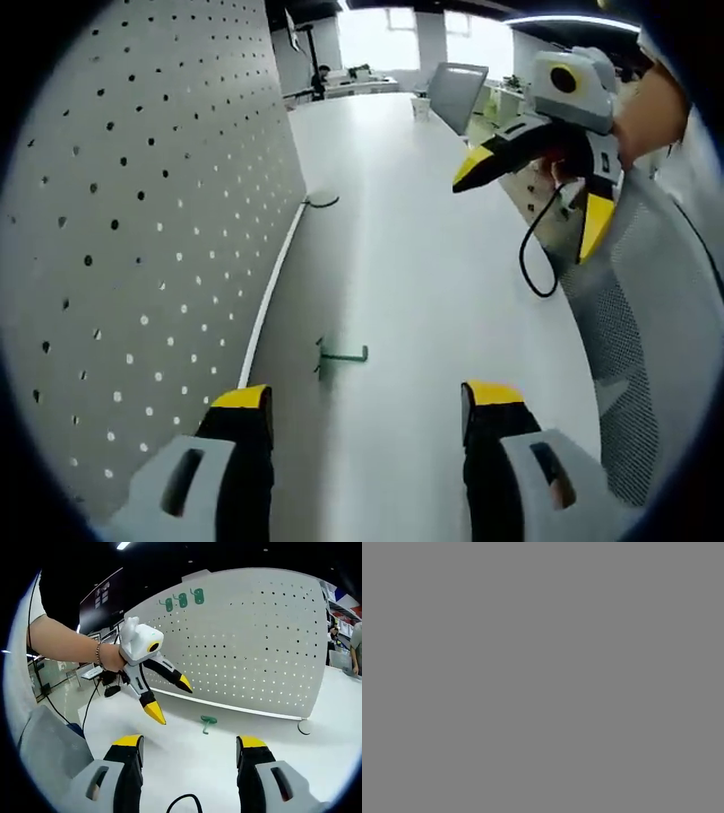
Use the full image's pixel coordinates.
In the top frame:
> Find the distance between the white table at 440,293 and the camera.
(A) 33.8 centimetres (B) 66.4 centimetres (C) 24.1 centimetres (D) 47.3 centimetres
(C)
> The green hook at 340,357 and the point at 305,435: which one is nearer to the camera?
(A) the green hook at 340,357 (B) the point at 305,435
(B)
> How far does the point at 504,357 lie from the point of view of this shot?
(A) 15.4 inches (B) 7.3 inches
(B)
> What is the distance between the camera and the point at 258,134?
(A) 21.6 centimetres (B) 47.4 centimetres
(A)
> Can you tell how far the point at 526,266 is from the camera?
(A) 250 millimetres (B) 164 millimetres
(A)
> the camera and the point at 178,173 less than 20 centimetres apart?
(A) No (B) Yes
(B)
